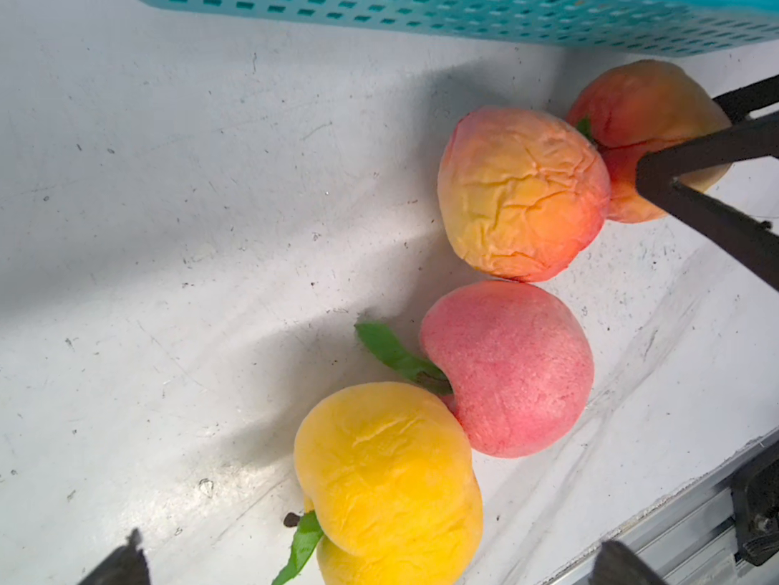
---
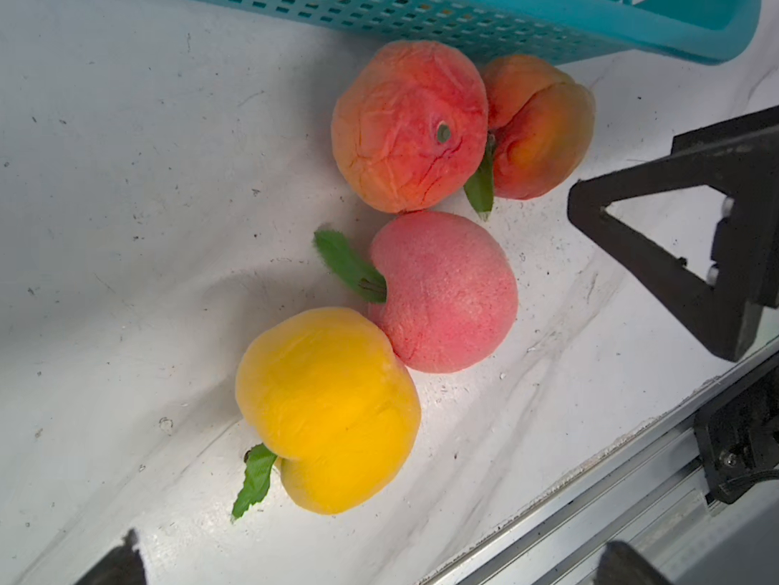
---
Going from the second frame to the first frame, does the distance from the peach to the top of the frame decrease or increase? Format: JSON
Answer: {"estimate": "increase"}
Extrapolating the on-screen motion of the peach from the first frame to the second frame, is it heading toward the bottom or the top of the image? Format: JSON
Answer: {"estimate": "the top"}
